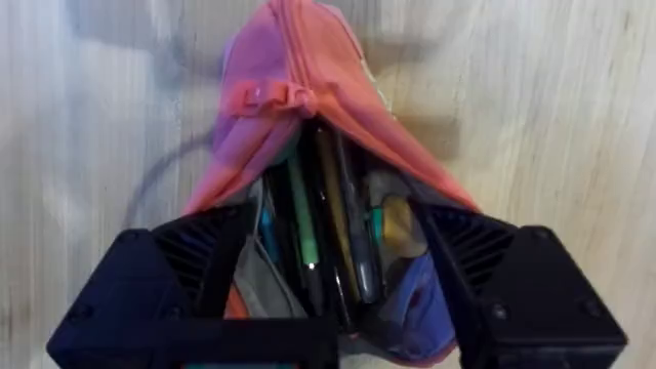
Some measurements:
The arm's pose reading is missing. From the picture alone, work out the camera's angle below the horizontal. 78 degrees.
